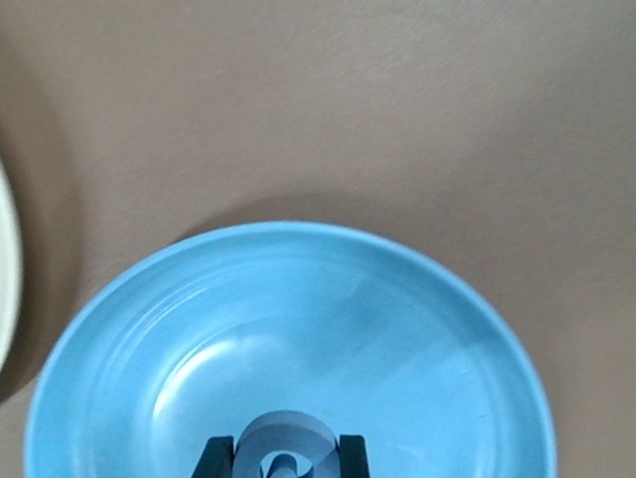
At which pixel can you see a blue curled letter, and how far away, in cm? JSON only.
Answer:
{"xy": [283, 462], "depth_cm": 14.4}

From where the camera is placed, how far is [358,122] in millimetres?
198

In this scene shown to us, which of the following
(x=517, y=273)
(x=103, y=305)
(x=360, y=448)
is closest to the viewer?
(x=360, y=448)

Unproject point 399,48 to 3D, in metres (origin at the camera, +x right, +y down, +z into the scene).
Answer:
(0.029, -0.068, 0.194)

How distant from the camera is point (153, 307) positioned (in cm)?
20.0

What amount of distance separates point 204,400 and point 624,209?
181 millimetres

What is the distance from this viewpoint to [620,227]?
20.2 cm

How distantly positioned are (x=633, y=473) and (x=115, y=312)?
0.223 m

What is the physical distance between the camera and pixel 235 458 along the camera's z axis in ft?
0.466

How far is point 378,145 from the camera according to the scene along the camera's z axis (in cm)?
19.9

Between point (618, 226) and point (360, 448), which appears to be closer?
point (360, 448)

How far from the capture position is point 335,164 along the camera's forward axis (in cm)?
20.0

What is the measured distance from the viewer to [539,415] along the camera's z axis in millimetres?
188

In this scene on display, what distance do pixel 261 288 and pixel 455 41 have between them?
11.5 centimetres

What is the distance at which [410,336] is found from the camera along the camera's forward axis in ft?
0.669

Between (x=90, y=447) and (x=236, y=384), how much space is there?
0.065 meters

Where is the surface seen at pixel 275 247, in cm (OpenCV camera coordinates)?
(-1.6, 0.3, 19.3)

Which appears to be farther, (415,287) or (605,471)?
(605,471)
